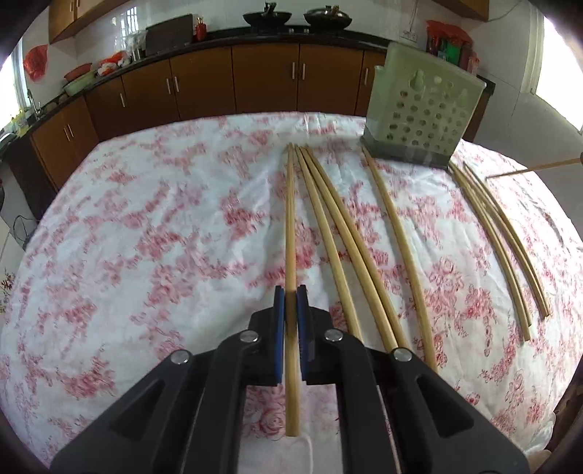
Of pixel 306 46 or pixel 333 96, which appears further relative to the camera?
pixel 333 96

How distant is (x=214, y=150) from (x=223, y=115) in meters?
1.219

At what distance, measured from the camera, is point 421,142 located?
0.222 meters

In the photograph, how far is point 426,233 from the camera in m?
0.173

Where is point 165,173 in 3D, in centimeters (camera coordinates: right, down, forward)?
(-13.9, -7.2, 21.6)

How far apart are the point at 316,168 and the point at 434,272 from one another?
5.84 inches

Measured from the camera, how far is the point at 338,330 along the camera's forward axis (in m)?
0.081

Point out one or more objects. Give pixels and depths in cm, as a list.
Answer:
- green perforated utensil holder [422, 113]: 19.0 cm
- floral tablecloth [146, 255]: 15.0 cm

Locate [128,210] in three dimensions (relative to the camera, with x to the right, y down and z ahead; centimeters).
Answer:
(-16.1, -2.7, 18.0)

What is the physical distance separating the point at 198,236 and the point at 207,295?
51mm

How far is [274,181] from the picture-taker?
0.206 m

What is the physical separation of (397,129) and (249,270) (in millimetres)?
220

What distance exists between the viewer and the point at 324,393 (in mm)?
100

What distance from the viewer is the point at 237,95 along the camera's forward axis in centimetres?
111.6

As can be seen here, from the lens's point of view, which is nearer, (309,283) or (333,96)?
(309,283)

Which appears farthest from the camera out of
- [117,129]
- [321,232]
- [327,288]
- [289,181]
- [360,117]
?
[117,129]

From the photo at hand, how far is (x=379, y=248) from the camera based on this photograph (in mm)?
162

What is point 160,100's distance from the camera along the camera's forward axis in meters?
1.038
